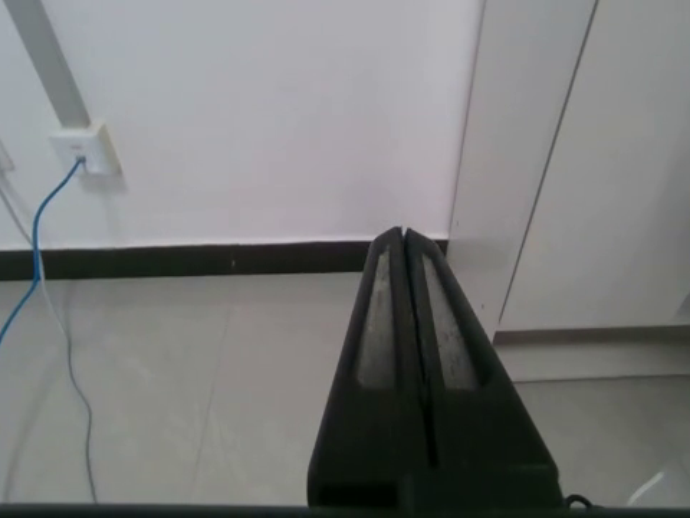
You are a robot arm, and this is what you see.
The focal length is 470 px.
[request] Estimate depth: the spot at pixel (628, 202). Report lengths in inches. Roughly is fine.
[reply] ~17 inches.
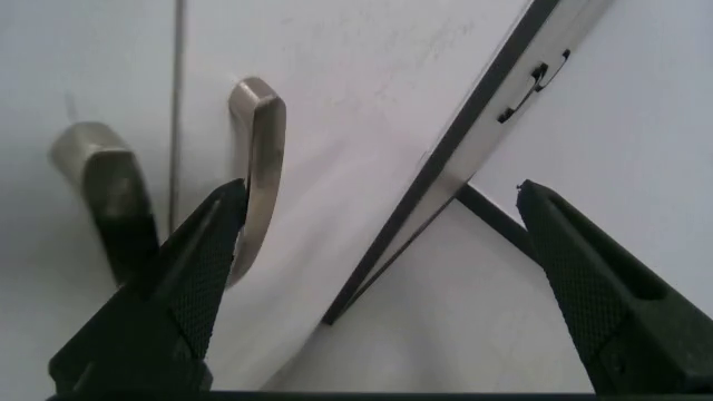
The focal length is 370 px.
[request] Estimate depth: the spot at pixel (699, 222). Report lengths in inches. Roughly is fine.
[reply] ~36 inches.
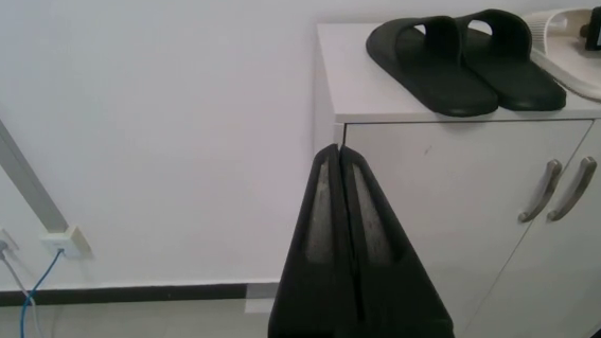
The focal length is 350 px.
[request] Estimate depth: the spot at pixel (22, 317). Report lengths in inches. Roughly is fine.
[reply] ~31 inches.
